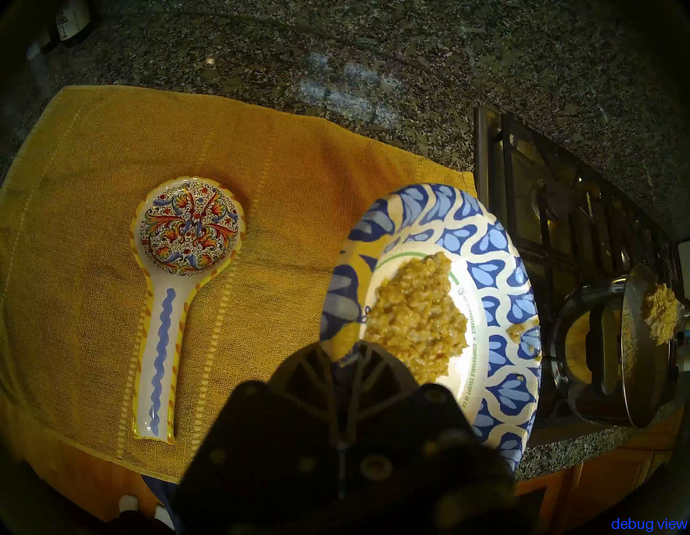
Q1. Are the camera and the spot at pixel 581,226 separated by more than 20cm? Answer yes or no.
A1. yes

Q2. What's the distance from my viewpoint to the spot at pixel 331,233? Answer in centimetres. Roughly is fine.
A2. 29

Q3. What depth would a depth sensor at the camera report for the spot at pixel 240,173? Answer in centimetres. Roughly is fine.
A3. 28

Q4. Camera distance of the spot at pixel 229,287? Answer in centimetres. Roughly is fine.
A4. 25

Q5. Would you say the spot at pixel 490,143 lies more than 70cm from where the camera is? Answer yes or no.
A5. no

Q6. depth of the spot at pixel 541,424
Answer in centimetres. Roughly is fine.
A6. 27

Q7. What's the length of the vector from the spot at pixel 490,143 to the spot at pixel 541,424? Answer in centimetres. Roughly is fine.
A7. 41

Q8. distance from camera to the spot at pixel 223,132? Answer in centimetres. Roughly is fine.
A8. 29

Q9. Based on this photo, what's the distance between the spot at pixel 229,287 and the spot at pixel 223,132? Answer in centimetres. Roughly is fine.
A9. 19

